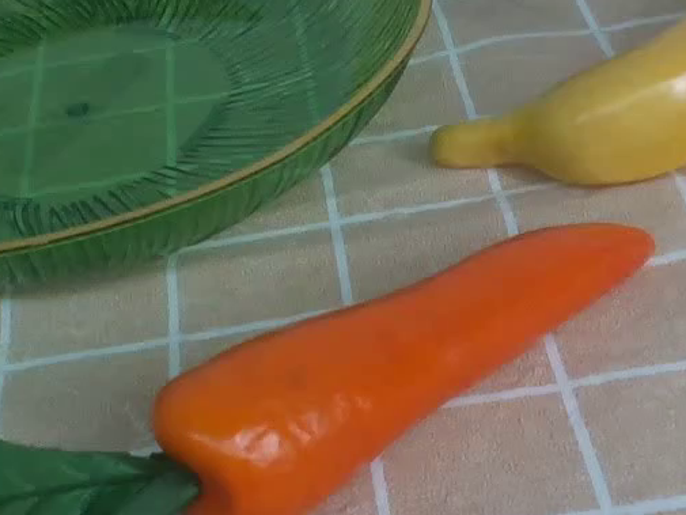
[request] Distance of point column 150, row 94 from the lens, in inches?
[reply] 16.7 inches
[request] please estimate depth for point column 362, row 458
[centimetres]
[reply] 27.0 centimetres
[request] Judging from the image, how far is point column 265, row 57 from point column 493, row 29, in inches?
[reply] 3.1 inches
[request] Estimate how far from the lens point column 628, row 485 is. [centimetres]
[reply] 27.3 centimetres
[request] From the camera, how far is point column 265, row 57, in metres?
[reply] 0.431 metres
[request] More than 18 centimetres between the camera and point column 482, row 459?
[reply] Yes
